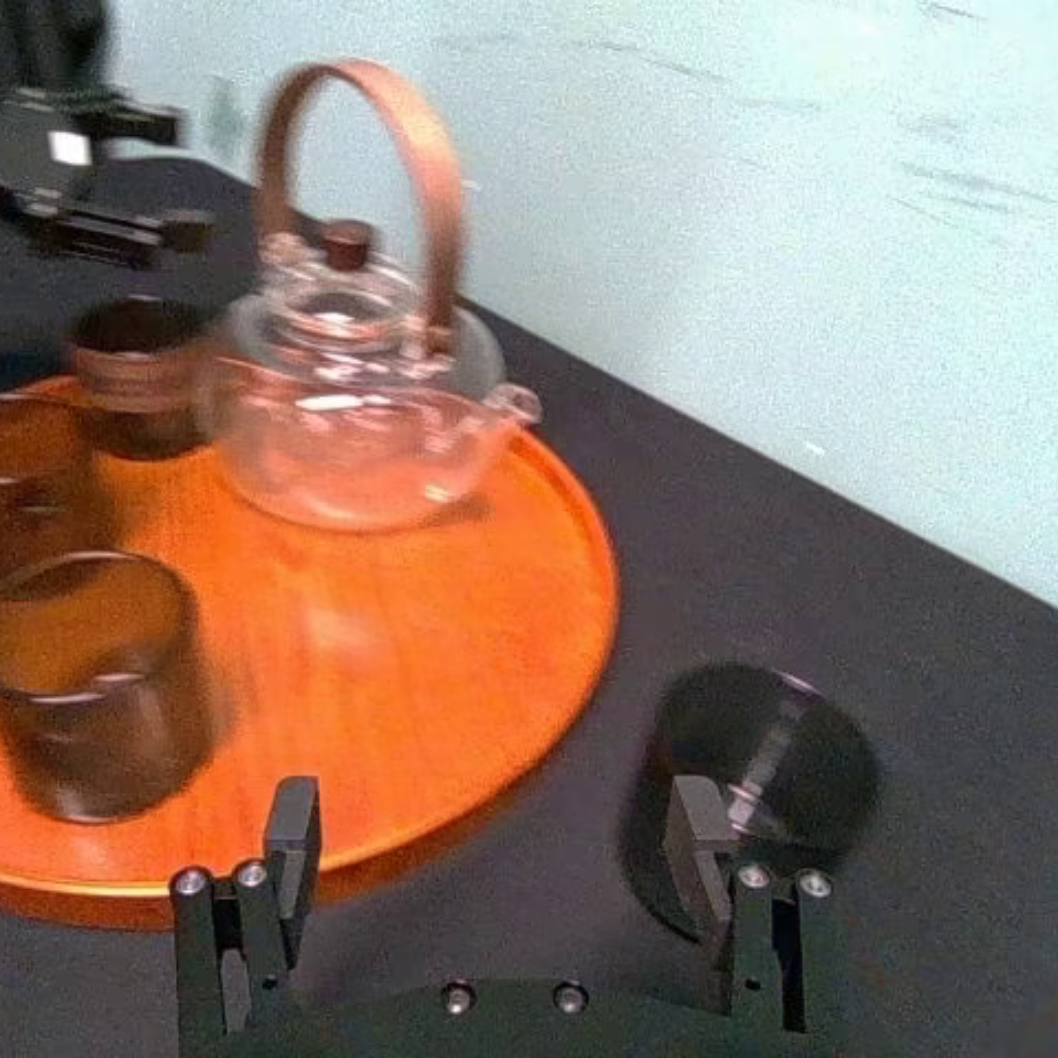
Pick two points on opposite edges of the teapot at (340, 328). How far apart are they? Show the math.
Physical size ≈ 18.6 cm
Edge pixels: (269, 116), (407, 523)
Size in pixels = √((407 - 269)² + (523 - 116)²) = 430 px
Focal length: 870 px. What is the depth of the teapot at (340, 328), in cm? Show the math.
Distance = focal length · physical size / size in pixels = 870 · 18.6 / 430 = 37.6 cm
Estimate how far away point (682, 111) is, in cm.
46.4
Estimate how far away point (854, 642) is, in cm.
36.9
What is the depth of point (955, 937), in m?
0.265
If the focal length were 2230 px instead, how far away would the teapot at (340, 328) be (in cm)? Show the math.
Distance = focal length · physical size / size in pixels = 2230 · 18.6 / 430 = 96.5 cm
